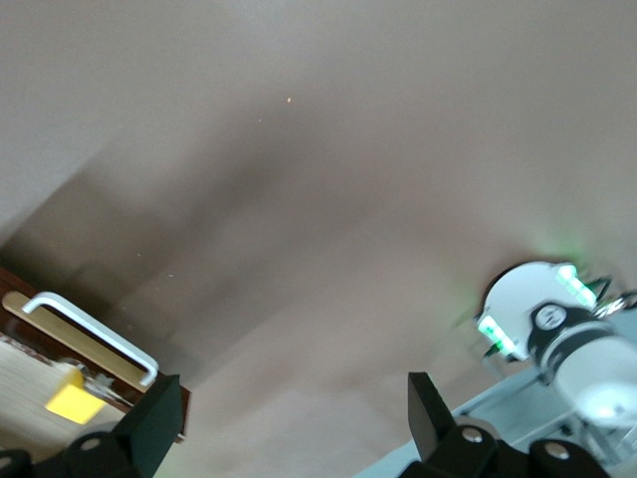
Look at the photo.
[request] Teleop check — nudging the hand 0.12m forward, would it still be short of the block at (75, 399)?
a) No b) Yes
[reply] b
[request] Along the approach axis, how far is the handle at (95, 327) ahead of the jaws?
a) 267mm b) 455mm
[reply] a
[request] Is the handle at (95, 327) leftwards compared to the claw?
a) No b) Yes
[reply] b
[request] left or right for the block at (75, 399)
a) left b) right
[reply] a
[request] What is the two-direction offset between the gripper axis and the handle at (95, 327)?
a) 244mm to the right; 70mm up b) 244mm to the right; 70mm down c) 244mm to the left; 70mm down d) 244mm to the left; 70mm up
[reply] c
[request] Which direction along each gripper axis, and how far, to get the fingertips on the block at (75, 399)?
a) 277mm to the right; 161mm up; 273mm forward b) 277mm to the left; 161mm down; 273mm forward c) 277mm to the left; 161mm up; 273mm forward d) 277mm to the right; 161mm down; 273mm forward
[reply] b
